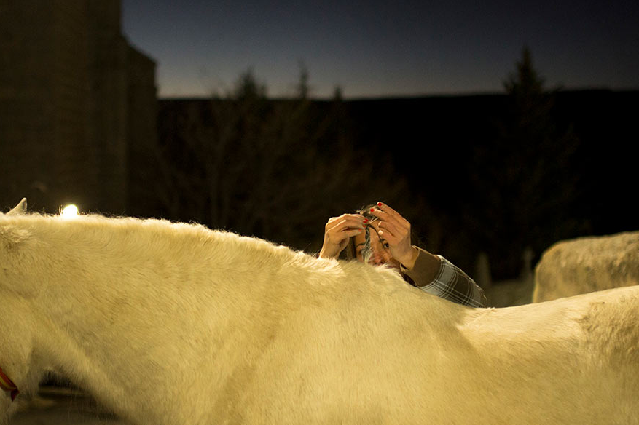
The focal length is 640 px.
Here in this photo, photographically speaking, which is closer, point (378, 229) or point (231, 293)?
point (231, 293)

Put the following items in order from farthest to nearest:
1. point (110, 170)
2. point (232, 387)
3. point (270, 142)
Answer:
1. point (270, 142)
2. point (110, 170)
3. point (232, 387)

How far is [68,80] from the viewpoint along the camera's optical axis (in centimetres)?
1384

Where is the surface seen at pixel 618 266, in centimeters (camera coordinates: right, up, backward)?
(236, -43, -508)

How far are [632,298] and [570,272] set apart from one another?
3.85 m

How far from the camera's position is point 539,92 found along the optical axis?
91.9ft

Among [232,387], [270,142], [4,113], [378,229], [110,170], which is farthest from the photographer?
[270,142]

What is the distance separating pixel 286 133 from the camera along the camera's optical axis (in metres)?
22.3

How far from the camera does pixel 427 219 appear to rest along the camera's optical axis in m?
26.6

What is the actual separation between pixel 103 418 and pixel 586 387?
1.71 meters

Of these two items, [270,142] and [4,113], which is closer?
[4,113]

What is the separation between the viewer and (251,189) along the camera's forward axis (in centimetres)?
2242

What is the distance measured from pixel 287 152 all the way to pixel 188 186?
3647 millimetres

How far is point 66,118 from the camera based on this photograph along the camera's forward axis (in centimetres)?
1374

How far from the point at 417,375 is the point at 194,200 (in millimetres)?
20859

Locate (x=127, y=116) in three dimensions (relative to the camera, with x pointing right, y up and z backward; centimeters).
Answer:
(-601, 297, -2015)

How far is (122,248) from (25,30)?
1277 centimetres

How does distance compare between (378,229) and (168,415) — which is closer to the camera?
(168,415)

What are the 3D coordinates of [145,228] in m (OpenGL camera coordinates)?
(-0.56, -0.05, -2.04)

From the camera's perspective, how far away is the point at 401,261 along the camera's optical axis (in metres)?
2.46

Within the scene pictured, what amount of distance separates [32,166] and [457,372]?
41.5 ft

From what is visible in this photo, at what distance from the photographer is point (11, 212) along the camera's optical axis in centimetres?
216

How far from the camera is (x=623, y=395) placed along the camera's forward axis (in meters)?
1.92
